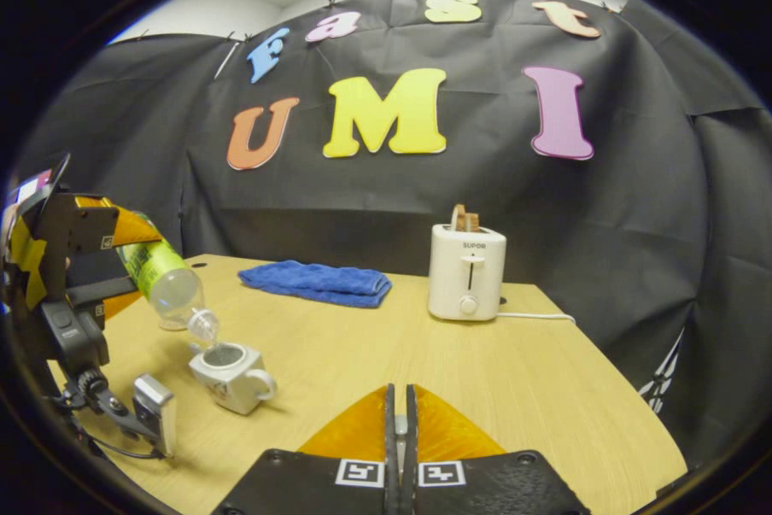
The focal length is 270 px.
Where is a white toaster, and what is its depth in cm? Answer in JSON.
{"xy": [465, 252], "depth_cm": 42.4}
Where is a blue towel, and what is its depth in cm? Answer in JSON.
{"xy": [347, 286], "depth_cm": 55.0}
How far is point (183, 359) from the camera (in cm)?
25.3
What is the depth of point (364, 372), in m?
0.304
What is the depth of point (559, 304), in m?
0.620
